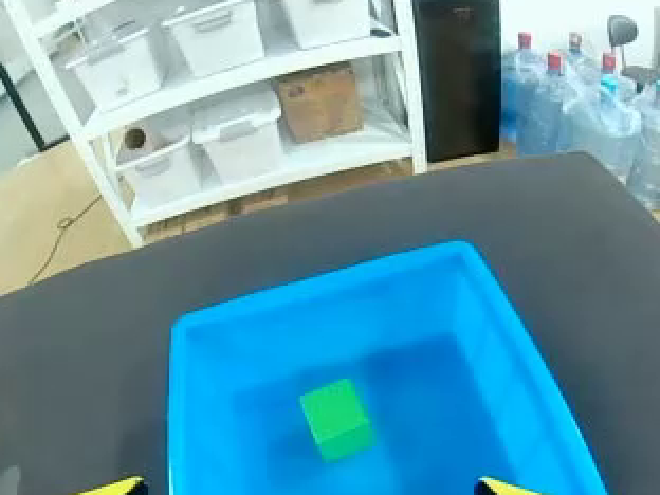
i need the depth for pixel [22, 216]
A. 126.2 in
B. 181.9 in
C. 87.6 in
C
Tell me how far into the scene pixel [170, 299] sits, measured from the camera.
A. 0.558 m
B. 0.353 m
B
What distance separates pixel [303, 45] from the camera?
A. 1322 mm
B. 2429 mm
A
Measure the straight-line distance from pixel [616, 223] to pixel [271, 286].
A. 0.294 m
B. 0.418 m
A
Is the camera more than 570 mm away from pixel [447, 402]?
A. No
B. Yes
A
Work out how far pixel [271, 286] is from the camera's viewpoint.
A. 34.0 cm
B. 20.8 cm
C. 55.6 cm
A
